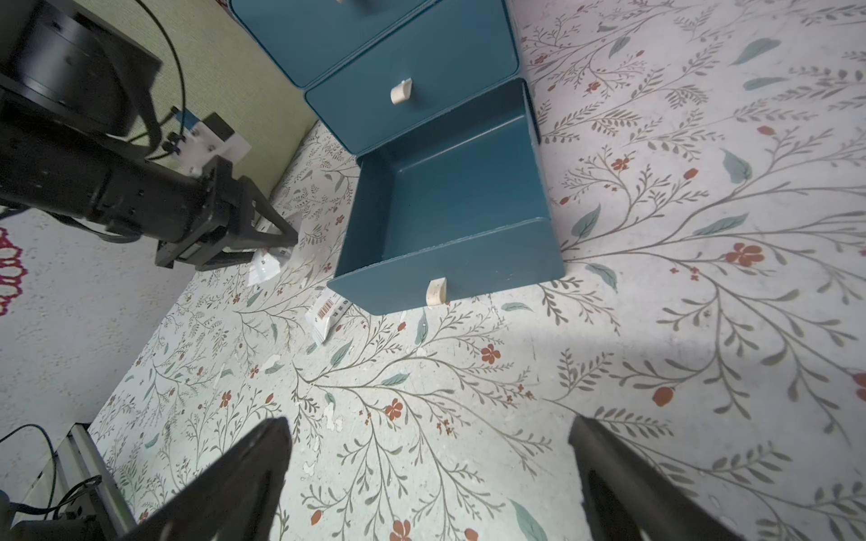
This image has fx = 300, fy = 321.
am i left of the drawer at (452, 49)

Yes.

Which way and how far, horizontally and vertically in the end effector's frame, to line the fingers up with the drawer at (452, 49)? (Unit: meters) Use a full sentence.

To line the gripper up with the drawer at (452, 49) in its own frame, it should move 0.016 m to the right and 0.124 m up.

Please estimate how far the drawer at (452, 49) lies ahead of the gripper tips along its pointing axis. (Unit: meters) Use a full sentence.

Projected onto the approach axis, the distance from the fingertips to the drawer at (452, 49) comes to 0.226 m.

